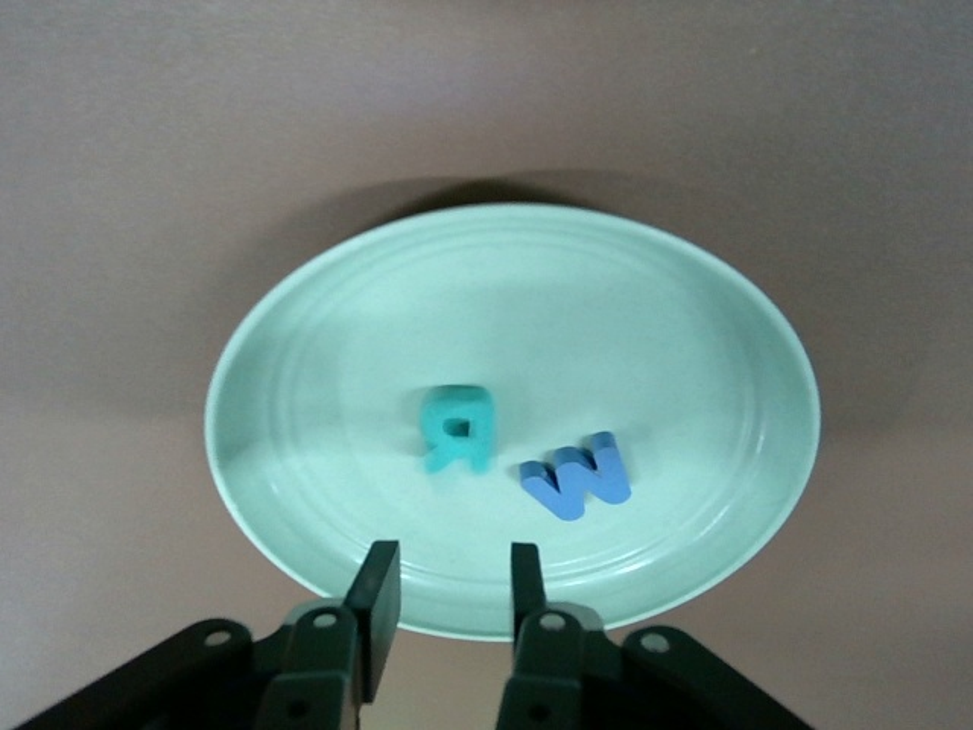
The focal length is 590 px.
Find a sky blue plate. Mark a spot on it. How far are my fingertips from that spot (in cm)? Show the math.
Where the fingertips would meet: at (454, 594), depth ≈ 16.4 cm
Sky blue plate: at (593, 320), depth ≈ 18.6 cm
Ahead = object depth - fingertip depth = 18.6 - 16.4 = 2.2 cm
Right of the fingertips ≈ 4.3 cm
Down from the fingertips ≈ -7.8 cm
Total distance = sqrt(ahead^2 + right^2 + down^2) = sqrt(2.2^2 + 4.3^2 + (-7.8)^2) = 9.2 cm
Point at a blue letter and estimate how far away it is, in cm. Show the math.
Position in the image: (599, 475)
Opposite edges: (533, 495), (622, 463)
Span in the image = sqrt((622 - 533)^2 + (495 - 463)^2) = 95 px
Physical span ≈ 3.5 cm
Depth = focal length * physical span / span in the image = 590 * 3.5 / 95 = 21.7 cm
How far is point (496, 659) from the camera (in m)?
0.321
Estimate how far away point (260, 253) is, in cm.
17.4
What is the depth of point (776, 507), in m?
0.206
